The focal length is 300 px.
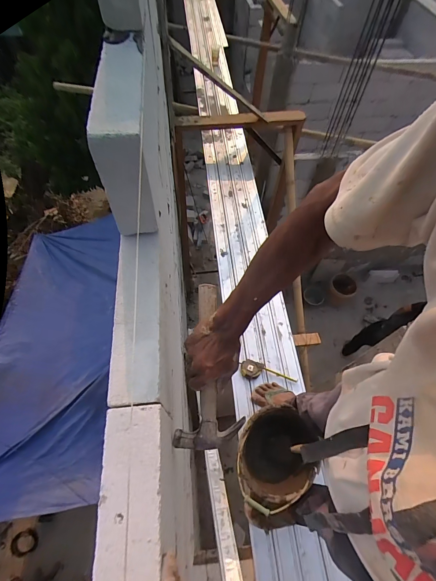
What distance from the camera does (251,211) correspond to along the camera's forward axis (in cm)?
196.7

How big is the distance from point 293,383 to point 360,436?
99.6 centimetres

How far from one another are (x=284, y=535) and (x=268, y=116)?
101.65 inches

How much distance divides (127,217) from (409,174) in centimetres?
45.4

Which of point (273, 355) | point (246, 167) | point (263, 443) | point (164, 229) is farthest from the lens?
point (246, 167)

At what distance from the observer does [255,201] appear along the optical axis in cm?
208.4

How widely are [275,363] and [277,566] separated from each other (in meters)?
0.703

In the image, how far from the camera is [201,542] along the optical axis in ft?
3.682

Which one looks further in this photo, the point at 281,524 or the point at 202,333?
the point at 281,524

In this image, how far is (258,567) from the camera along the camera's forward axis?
1.022 meters

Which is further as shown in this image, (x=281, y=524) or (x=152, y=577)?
(x=281, y=524)

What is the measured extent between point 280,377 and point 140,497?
40.43 inches

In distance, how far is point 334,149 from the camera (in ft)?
7.562

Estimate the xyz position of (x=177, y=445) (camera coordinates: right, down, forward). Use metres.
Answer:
(-0.073, 0.278, 0.539)

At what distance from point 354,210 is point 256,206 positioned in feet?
6.041

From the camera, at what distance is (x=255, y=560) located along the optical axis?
3.340 feet

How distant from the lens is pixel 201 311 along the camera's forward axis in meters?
0.568

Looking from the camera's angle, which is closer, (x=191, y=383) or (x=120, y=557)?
(x=120, y=557)

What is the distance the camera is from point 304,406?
940 millimetres

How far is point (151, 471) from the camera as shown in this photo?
382 mm

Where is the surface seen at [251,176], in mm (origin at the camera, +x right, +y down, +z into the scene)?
(249, -846, 2219)

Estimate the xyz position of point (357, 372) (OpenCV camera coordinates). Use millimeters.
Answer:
(208, 122, 446)

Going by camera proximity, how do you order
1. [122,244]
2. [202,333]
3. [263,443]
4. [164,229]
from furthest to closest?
[263,443]
[164,229]
[122,244]
[202,333]
